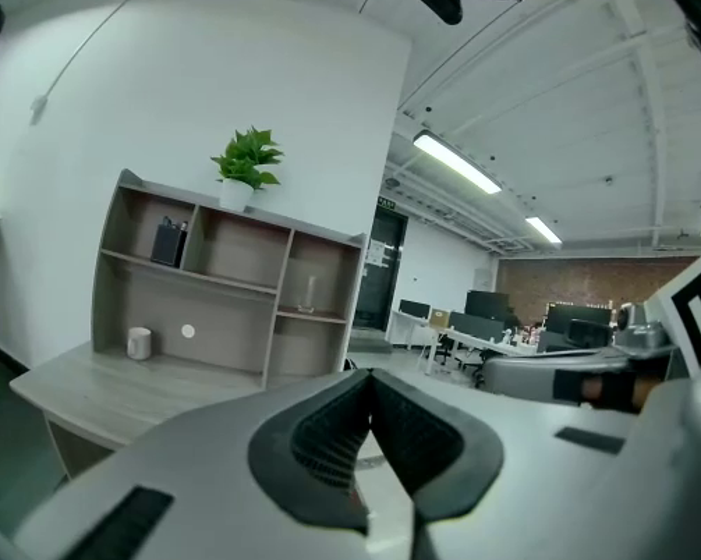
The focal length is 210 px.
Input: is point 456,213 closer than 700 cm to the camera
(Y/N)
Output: Y
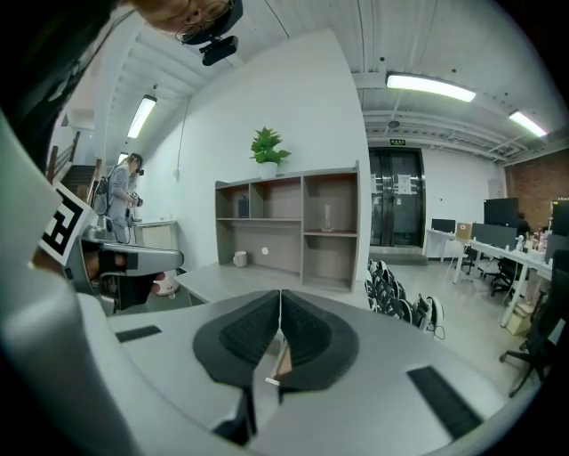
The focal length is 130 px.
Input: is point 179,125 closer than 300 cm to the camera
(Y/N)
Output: Y
